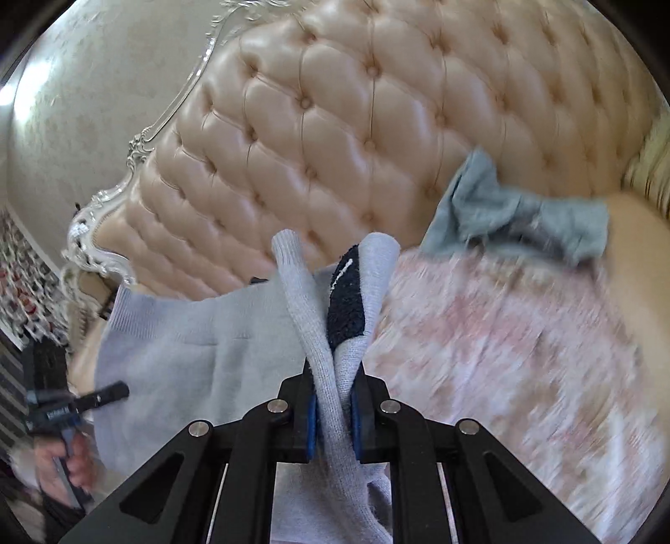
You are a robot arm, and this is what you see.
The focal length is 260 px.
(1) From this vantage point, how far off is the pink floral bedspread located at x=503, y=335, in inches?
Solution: That's 9.5in.
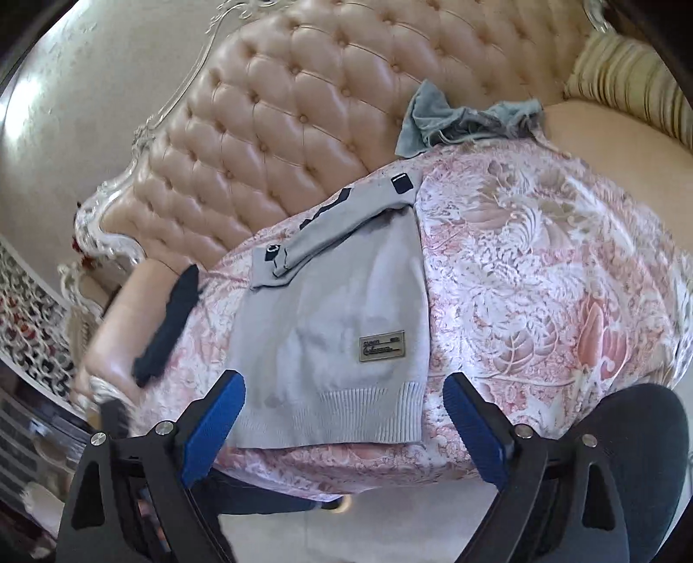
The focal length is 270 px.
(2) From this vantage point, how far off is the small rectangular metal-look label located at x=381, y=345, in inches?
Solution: That's 9.7in.
